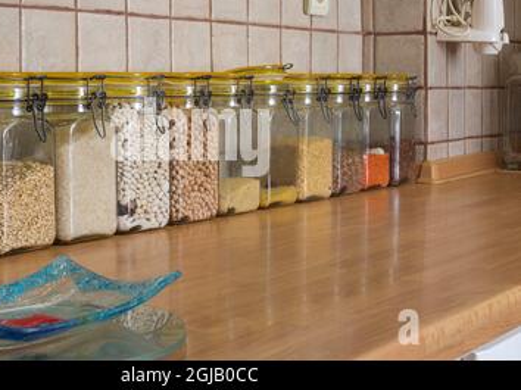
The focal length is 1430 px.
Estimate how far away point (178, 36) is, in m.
2.001
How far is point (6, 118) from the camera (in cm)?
164.9
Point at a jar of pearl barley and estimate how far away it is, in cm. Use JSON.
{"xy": [15, 159], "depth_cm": 165.4}
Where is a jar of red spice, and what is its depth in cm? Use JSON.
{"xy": [376, 133], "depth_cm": 219.0}
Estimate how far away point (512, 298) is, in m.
1.460
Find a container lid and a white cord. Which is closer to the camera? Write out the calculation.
Container lid: pixel (250, 80), depth ≈ 193.2 cm
White cord: pixel (452, 0), depth ≈ 242.6 cm
Compare the depths: 193.2 < 242.6
Closer: container lid
